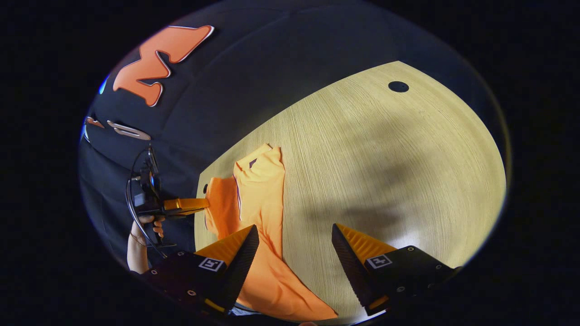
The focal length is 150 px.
* **distance camera to the point at 175,165:** 63.5 cm
* **the point at 344,89 camera depth:** 33.0 cm
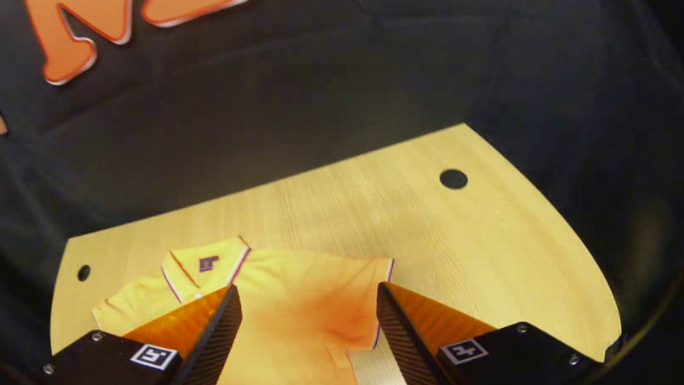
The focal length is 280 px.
* **distance camera to the point at 265,252:** 40.2 cm
* **the point at 445,28 camera depth:** 33.0 cm
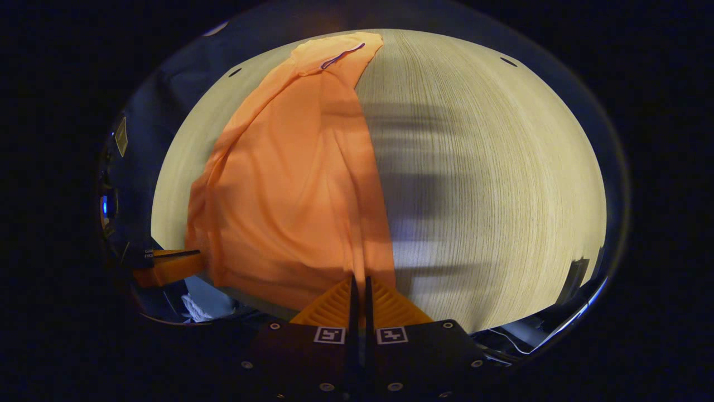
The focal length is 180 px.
* **distance camera to the point at 265,82:** 19.2 cm
* **the point at 480,104 camera depth:** 14.5 cm
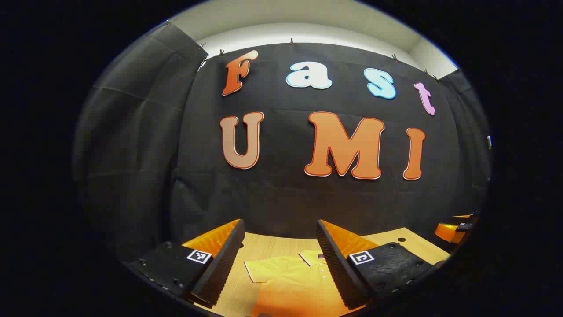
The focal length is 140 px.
* **distance camera to the point at 271,172:** 64.9 cm
* **the point at 234,196 camera depth:** 68.7 cm
